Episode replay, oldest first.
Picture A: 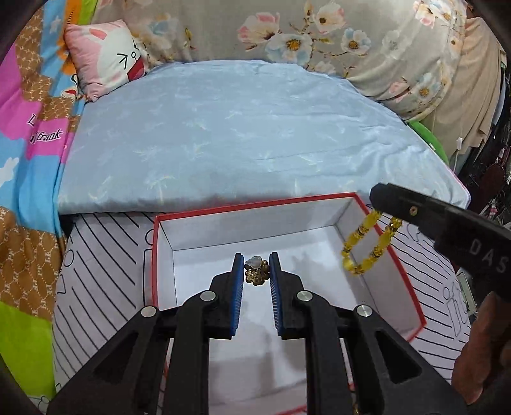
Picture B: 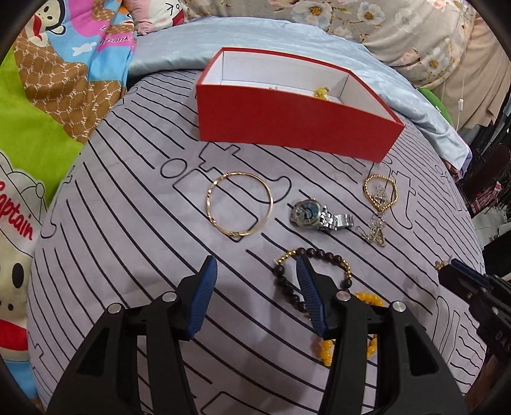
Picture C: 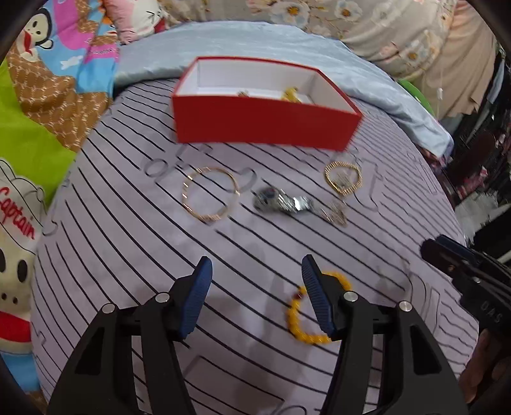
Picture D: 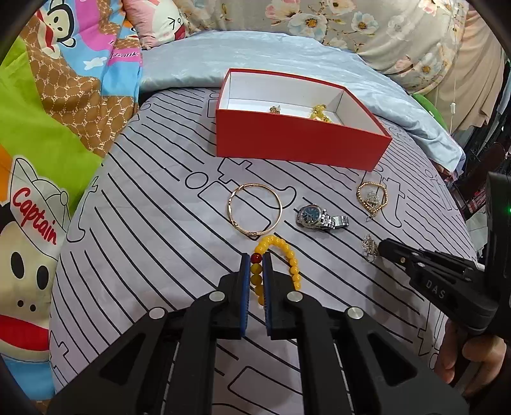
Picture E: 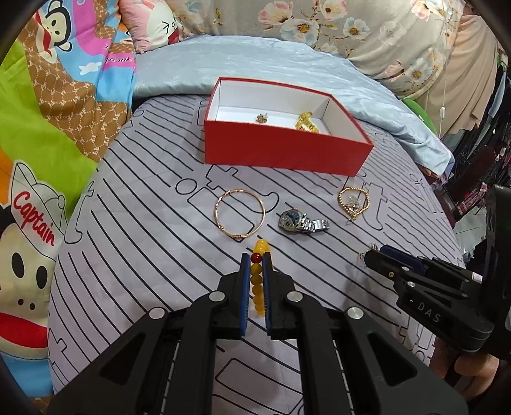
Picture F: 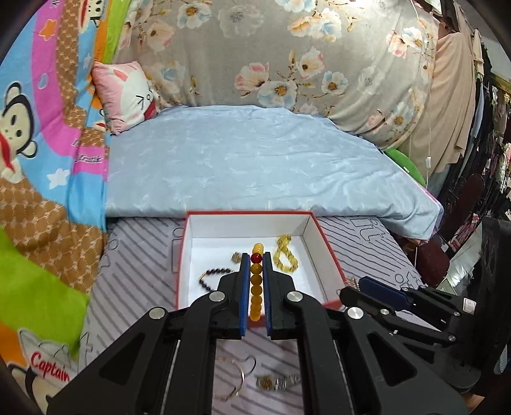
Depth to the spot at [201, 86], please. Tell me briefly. Its depth is about 0.867 metres.
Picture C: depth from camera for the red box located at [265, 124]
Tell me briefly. 0.209 metres from the camera.
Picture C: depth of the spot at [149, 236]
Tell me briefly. Its depth is about 0.154 metres.
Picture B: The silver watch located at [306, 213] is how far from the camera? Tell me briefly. The silver watch located at [306, 213] sits about 0.152 metres away.
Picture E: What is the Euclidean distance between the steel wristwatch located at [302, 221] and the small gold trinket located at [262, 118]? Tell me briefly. Around 0.219 metres.
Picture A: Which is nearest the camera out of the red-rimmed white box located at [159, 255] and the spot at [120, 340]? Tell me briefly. The spot at [120, 340] is nearer the lens.
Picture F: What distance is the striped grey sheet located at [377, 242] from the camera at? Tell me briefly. Somewhere near 0.401 metres.
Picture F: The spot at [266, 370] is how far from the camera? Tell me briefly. Maybe 0.191 metres.
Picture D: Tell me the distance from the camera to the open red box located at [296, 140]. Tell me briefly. It's roughly 0.214 metres from the lens.
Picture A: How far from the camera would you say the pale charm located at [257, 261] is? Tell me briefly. Approximately 0.126 metres.
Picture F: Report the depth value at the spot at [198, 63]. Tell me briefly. Somewhere near 0.766 metres.
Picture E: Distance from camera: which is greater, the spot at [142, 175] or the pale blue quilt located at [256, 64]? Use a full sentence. The pale blue quilt located at [256, 64] is the more distant one.
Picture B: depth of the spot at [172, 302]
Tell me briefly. Estimated at 0.071 metres.
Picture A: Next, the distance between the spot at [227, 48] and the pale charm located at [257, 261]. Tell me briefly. About 0.933 metres.
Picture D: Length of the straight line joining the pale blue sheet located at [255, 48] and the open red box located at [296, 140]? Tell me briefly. Approximately 0.609 metres.
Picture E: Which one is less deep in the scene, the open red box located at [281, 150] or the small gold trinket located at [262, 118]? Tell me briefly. Closer: the open red box
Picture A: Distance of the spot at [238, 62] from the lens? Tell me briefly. Looks like 0.695 metres.
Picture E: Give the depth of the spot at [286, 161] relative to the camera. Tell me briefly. Roughly 0.251 metres.
